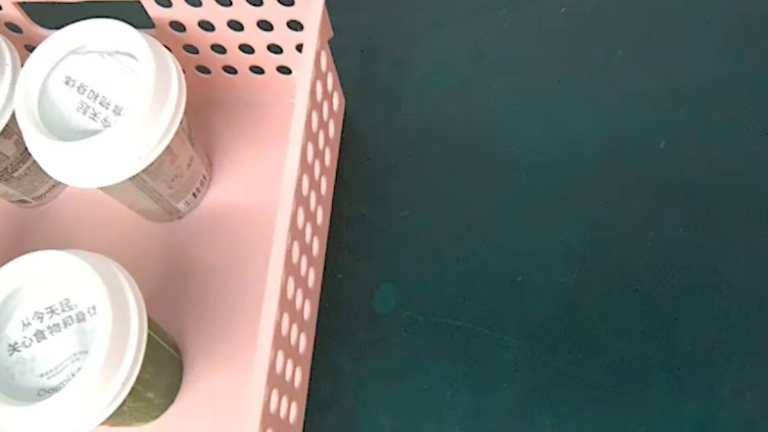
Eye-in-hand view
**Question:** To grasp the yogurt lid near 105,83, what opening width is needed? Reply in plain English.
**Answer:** To fit around the yogurt lid near 105,83, the fingers should spread 74 mm.

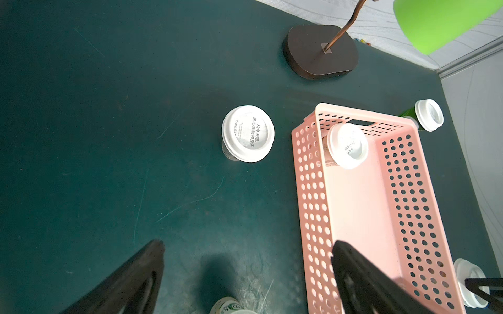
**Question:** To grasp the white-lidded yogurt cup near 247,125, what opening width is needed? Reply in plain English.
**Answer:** To fit around the white-lidded yogurt cup near 247,125, the fingers should spread 70 mm.

